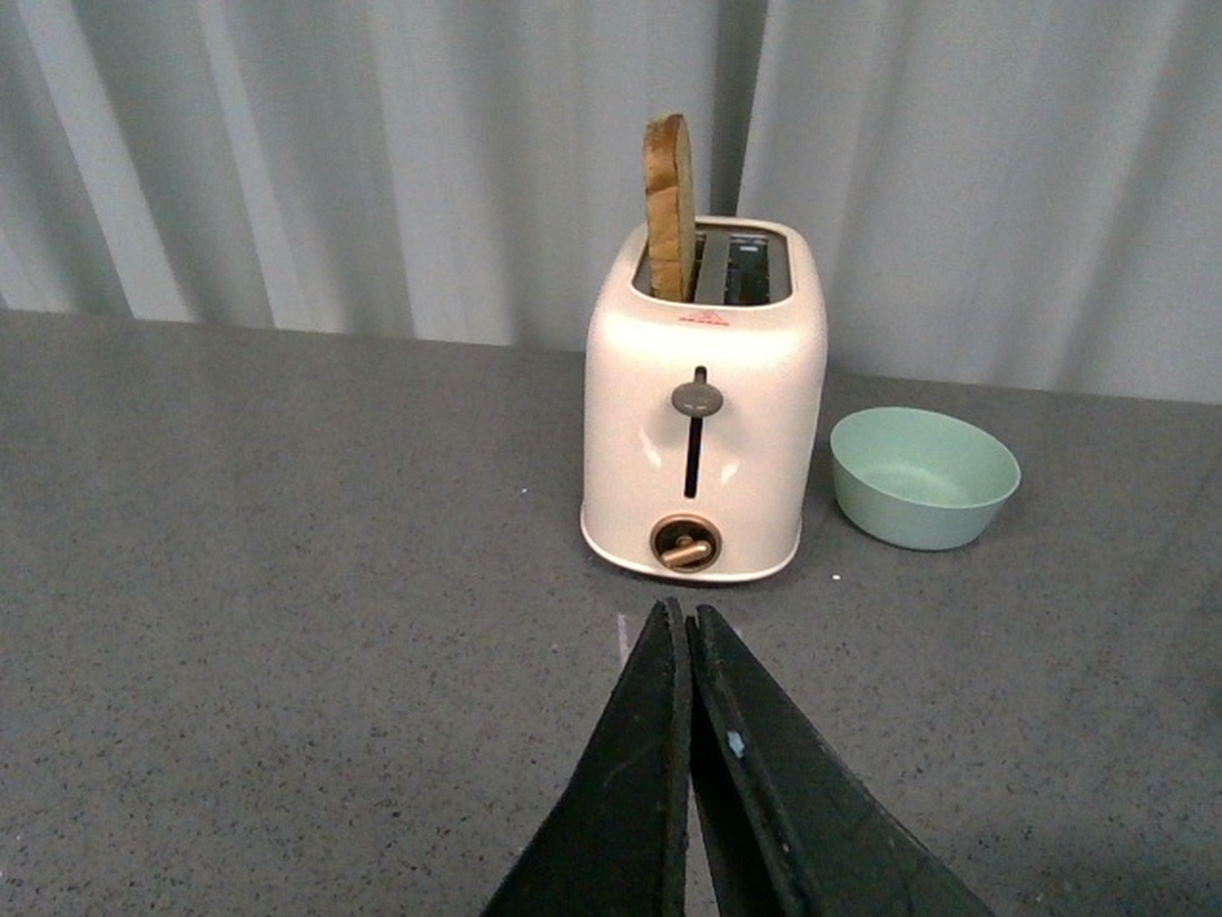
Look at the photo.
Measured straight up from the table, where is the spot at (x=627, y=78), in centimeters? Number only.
24.1
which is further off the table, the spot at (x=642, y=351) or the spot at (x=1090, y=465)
spot at (x=642, y=351)
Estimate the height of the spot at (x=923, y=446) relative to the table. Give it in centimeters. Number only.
2.4
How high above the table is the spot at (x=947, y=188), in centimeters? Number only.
16.8
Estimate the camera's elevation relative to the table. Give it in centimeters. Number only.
30.1
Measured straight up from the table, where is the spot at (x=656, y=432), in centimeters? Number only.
11.0
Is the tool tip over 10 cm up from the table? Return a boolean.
True.
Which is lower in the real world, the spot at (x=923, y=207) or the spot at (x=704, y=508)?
spot at (x=704, y=508)
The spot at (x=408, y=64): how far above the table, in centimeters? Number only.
24.6
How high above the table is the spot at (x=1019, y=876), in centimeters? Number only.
0.0
